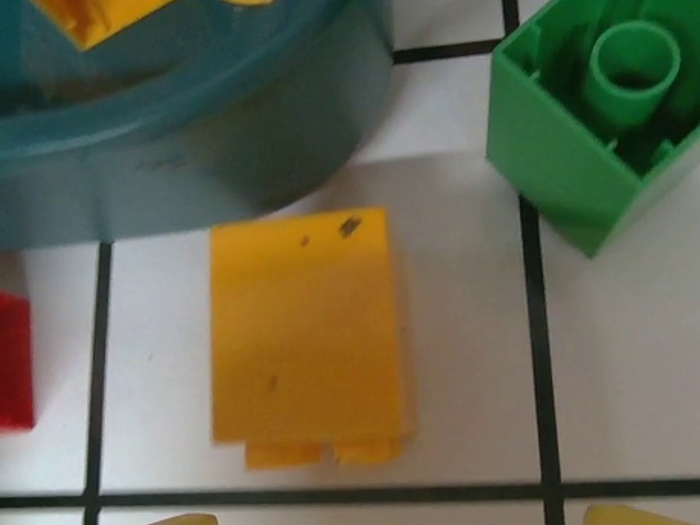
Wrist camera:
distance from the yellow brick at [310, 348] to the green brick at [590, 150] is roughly 5.3 centimeters
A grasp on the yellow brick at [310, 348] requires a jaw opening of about 3.2 centimeters.
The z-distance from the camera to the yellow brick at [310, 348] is 10.0 centimeters.
